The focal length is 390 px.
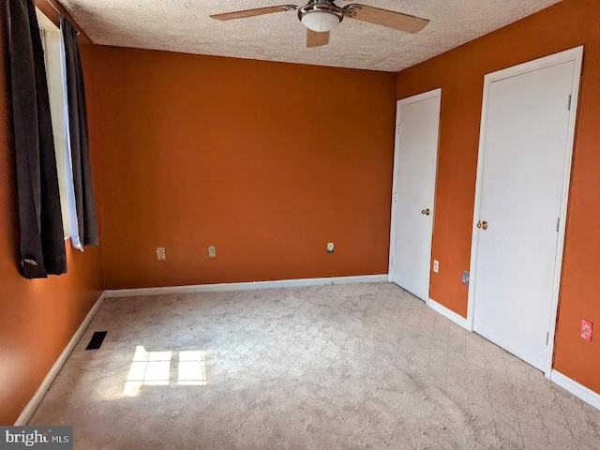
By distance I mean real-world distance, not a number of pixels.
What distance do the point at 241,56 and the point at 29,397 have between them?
10.8 ft

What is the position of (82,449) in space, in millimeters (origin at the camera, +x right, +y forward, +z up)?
(-1029, 1835, -1065)

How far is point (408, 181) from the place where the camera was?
4203 mm

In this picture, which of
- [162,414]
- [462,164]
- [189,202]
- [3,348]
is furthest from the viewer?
[189,202]

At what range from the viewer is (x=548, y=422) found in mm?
2102

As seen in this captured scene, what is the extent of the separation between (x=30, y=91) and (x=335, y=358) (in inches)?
95.2

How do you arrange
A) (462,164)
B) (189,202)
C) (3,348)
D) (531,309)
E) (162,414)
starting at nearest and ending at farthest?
(3,348)
(162,414)
(531,309)
(462,164)
(189,202)

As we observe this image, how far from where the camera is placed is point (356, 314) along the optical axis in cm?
359

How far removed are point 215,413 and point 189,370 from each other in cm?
52

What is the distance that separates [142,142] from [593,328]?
12.7 ft

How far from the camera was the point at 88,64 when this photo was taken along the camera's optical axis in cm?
341

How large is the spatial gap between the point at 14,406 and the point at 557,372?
3.10 meters

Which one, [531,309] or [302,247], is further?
[302,247]

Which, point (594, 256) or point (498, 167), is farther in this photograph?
point (498, 167)

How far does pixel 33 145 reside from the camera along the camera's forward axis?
193cm

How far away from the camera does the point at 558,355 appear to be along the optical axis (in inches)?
97.7

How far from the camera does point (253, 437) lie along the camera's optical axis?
6.40ft

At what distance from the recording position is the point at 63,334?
2.64 metres

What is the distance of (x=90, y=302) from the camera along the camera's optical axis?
3.37 meters

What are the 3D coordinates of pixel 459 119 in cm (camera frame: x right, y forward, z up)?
(138, 334, 91)

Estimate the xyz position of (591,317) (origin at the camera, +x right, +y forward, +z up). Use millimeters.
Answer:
(1713, 2277, -543)

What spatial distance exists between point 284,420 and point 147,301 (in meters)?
2.25

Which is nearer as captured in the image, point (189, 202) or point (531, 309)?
point (531, 309)
